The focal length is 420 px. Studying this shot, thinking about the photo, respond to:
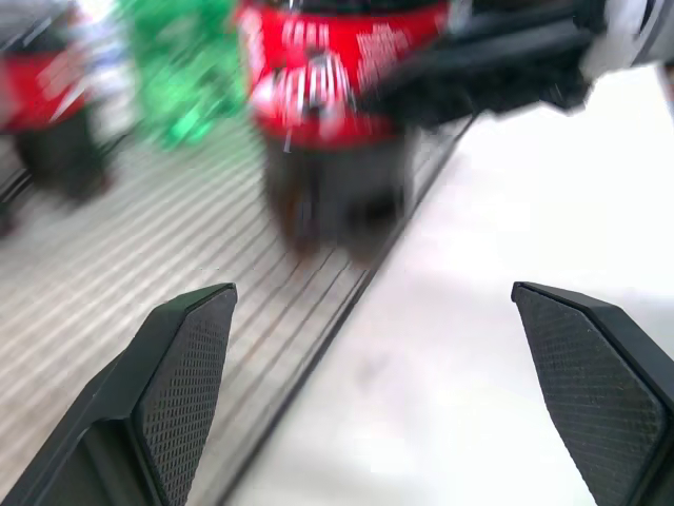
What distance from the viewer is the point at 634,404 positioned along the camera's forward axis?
0.062 metres

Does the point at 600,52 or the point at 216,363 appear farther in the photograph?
the point at 600,52

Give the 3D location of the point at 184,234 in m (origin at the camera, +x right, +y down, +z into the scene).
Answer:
(-0.100, -0.014, 0.278)

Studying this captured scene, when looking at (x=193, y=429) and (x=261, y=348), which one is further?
(x=261, y=348)

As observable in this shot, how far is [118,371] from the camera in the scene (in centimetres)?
6.4

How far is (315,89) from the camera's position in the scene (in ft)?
0.406

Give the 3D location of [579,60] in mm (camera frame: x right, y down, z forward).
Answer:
(74, -59, 125)

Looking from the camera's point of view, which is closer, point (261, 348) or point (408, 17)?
point (408, 17)

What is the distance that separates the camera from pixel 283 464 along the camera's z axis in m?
0.171

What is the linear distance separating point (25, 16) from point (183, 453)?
25.9 centimetres

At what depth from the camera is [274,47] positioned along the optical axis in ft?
0.402

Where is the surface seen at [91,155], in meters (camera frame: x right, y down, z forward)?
(-0.158, -0.065, 0.269)

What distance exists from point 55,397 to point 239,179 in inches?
7.68

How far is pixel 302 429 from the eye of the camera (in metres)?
0.182

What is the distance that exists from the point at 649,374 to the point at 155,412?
7.4 cm

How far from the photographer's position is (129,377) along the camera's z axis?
6.3cm

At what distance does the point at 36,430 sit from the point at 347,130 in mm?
183

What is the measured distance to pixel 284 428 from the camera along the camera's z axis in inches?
7.19

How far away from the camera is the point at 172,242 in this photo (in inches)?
10.69

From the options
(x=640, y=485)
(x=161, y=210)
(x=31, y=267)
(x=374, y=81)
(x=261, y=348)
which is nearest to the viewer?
(x=640, y=485)

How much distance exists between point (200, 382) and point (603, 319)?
7.5 cm

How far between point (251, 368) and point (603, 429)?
0.163 metres

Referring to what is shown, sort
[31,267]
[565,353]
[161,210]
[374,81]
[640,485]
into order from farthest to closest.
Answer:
[161,210], [31,267], [374,81], [565,353], [640,485]
